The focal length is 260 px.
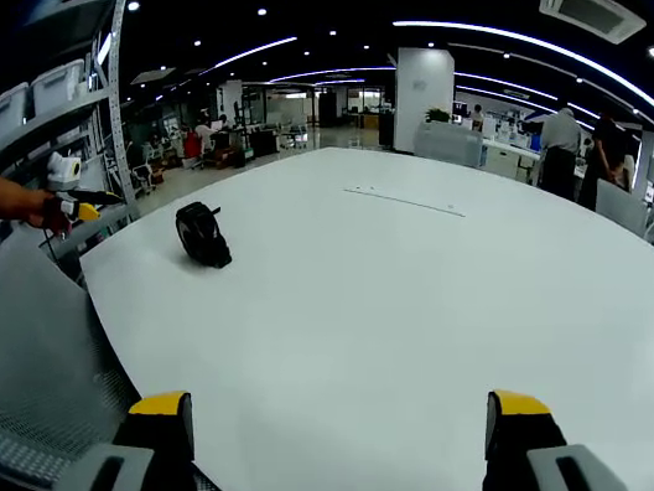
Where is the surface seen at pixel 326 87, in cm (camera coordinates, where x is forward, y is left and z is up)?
(535.4, 5.6, 371.6)

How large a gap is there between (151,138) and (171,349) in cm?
608.5

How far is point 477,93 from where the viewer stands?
489.7 centimetres

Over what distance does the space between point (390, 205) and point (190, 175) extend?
14.986 feet

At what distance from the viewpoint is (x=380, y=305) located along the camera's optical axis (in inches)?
11.07

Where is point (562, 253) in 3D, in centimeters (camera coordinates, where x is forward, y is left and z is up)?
(36.5, -46.8, -0.1)

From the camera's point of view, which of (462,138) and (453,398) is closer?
(453,398)

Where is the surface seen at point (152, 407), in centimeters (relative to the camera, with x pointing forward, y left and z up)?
(6.1, 6.0, -5.2)

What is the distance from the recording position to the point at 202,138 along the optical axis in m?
4.122

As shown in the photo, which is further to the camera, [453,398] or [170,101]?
[170,101]

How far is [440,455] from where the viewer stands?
0.133m

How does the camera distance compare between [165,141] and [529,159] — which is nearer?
[529,159]

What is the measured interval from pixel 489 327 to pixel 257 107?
6173 mm

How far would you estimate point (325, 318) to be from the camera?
0.883 ft

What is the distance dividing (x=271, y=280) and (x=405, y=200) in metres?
0.376

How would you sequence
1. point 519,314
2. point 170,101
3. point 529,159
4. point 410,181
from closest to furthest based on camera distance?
point 519,314, point 410,181, point 529,159, point 170,101

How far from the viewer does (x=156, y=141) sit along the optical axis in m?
4.489

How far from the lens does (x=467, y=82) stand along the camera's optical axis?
4.804 m

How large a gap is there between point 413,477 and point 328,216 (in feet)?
1.431

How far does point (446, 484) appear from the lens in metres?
0.111

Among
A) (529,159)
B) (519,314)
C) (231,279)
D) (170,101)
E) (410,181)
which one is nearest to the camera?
(519,314)

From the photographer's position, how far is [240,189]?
70.0cm

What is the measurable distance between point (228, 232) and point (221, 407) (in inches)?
13.29
